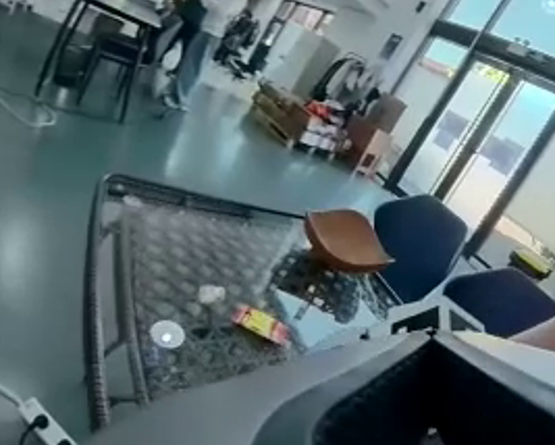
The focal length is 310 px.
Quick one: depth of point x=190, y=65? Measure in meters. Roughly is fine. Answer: The camera is 2.94 m from point x=190, y=65.
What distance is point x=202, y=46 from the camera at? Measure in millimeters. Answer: Its depth is about 2852 mm.
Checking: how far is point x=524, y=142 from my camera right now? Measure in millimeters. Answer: Around 2828 mm.
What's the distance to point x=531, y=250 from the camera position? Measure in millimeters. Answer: I'd estimate 2736 mm.
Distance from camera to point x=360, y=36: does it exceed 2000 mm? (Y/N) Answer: Y
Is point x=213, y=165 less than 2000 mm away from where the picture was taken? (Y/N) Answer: N
